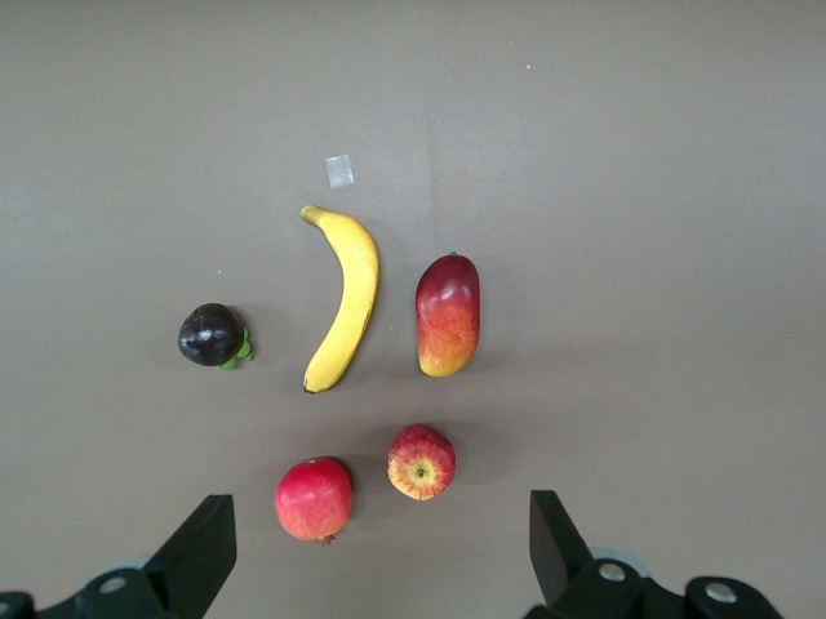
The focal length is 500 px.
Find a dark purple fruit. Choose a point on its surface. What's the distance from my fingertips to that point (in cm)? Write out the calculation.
Where the fingertips would meet: at (385, 504), depth ≈ 16.4 cm
Dark purple fruit: at (209, 335), depth ≈ 47.7 cm
Forward = object depth - fingertip depth = 47.7 - 16.4 = 31.3 cm
Right of the fingertips ≈ -18.8 cm
Down from the fingertips ≈ -4.2 cm
Total distance = sqrt(forward^2 + right^2 + down^2) = sqrt(31.3^2 + (-18.8)^2 + (-4.2)^2) = 36.8 cm
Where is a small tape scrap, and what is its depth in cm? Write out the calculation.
Position in the image: (340, 172)
Edges: (336, 156), (343, 187)
Apparent size = sqrt((343 - 336)^2 + (187 - 156)^2) = 32 px
Physical size ≈ 3.2 cm
Distance from the camera = focal length * physical size / apparent size = 500 * 3.2 / 32 = 50.0 cm
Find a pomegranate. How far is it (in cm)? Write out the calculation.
Position in the image: (315, 498)
Edges: (314, 459), (314, 539)
Apparent size = 539 - 459 = 80 px
Physical size ≈ 7.6 cm
Distance from the camera = focal length * physical size / apparent size = 500 * 7.6 / 80 = 47.5 cm
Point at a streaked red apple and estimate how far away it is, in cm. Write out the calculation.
Position in the image: (421, 463)
Edges: (395, 488), (446, 438)
Apparent size = sqrt((446 - 395)^2 + (488 - 438)^2) = 71 px
Physical size ≈ 6.9 cm
Distance from the camera = focal length * physical size / apparent size = 500 * 6.9 / 71 = 48.6 cm
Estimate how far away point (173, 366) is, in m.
0.534
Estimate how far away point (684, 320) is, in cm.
52.2
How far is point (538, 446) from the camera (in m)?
0.542
